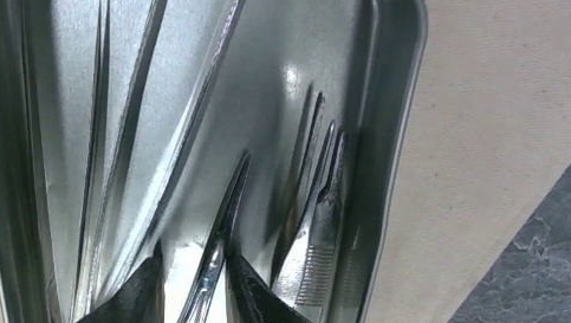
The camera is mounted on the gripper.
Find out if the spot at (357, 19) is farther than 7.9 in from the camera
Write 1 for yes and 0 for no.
0
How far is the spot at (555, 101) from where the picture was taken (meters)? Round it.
0.14 m
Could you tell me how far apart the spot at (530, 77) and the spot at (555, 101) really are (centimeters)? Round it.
1 cm
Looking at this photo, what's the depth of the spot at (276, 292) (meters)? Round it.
0.15 m
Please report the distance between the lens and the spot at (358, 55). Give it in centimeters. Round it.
13 cm
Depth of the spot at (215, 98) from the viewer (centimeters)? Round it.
13 cm
